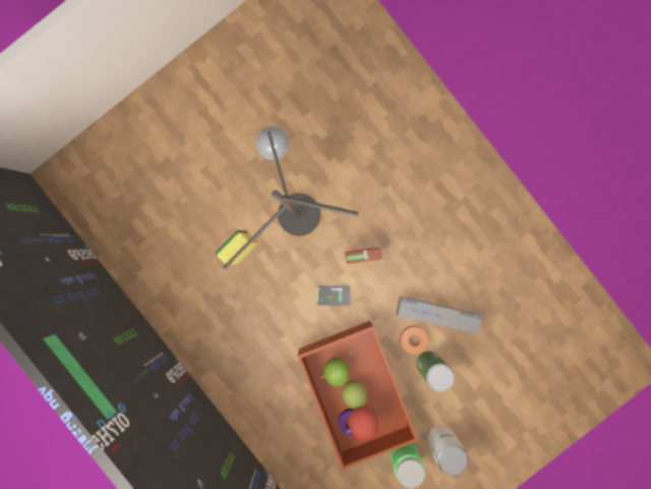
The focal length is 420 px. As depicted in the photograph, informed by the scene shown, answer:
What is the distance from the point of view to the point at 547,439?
110.8 centimetres

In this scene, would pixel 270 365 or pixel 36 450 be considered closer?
pixel 270 365

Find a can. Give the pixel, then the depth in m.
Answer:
[435, 371], 0.983 m

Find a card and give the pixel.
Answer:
(334, 294)

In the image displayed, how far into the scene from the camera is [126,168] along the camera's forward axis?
1.100 metres

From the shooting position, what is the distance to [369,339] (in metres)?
1.102

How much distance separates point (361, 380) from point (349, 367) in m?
0.047

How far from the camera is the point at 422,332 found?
3.561ft

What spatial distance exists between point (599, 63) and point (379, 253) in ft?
5.523

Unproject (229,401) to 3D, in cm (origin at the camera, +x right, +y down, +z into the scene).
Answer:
(-25.2, 41.2, 110.8)

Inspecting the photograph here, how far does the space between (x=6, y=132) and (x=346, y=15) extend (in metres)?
0.843

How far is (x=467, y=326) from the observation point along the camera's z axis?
1065 millimetres

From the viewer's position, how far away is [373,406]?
3.623ft

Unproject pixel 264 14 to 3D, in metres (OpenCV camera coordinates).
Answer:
(-0.157, -0.594, 1.094)

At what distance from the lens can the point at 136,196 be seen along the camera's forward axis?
1101mm

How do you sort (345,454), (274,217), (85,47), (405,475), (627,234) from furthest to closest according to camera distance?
(627,234)
(345,454)
(405,475)
(85,47)
(274,217)

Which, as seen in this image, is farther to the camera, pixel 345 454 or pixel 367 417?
pixel 345 454

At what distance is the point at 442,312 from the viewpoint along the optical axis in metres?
1.065

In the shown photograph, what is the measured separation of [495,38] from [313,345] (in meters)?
1.694
